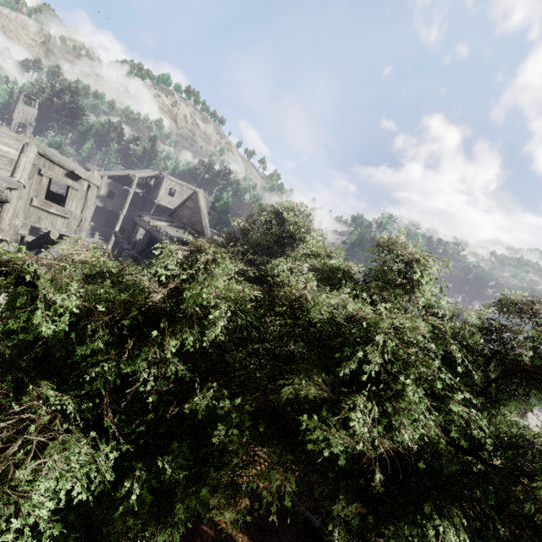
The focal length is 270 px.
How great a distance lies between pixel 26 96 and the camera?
60.0 meters

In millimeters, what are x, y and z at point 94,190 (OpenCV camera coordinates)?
(-7768, -3558, 11922)

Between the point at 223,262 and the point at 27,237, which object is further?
the point at 27,237

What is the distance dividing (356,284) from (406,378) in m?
2.52

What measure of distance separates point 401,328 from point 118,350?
3689 millimetres

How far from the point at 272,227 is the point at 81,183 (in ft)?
28.2

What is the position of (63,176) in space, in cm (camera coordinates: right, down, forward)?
(-860, -391, 1121)

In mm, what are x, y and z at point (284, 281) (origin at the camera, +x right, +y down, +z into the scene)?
(271, 205, 5258)

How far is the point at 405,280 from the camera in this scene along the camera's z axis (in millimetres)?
6070

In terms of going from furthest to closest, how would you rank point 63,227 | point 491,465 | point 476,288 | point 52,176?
1. point 476,288
2. point 63,227
3. point 52,176
4. point 491,465

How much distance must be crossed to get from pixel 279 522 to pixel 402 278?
7800 millimetres

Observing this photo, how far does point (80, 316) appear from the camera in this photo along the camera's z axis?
3404 mm

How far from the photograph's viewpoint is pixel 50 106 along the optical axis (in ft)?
225

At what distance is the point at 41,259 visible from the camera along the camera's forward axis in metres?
3.06

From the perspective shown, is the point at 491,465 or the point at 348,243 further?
the point at 348,243

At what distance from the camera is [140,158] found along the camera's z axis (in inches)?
2557

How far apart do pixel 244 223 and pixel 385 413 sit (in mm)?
9847

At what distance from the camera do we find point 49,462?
2.91 meters

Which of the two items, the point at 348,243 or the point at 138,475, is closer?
the point at 138,475

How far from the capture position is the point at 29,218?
36.1 ft

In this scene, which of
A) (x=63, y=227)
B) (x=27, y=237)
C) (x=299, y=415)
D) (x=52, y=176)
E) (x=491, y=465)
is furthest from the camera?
(x=27, y=237)

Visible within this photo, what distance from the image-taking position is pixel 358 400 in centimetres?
317

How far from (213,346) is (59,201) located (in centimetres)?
1553
